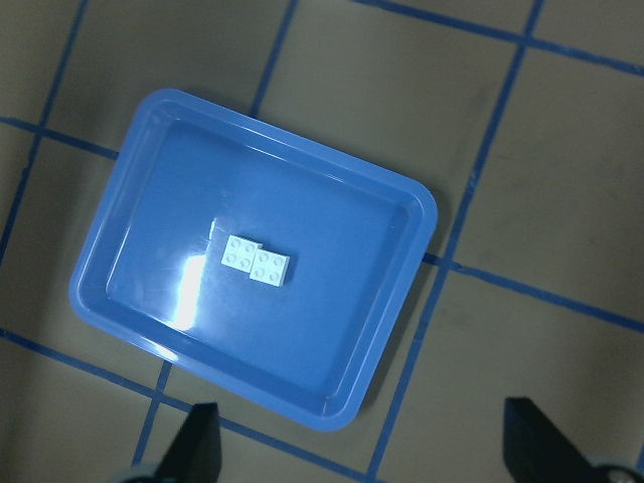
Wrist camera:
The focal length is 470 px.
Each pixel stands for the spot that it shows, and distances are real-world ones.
As the crow flies, the point at <57, 248> to the point at <547, 442> is 561 millimetres.
The point at <545, 351> appears at a camera distance of 462 millimetres.
Depth-wise, of the point at <343, 288> and the point at <547, 442>, the nearer is the point at <547, 442>.
The point at <440, 110> and the point at <343, 288> are 209 millimetres apart.
In camera coordinates, the point at <57, 248> has a depth of 541 millimetres.
The point at <440, 110> appears at a camera distance of 481 millimetres.
Measured from the camera, the point at <244, 358> is 505 millimetres away.
Relative to the camera, the point at <48, 103> sits at a depth of 547 millimetres.
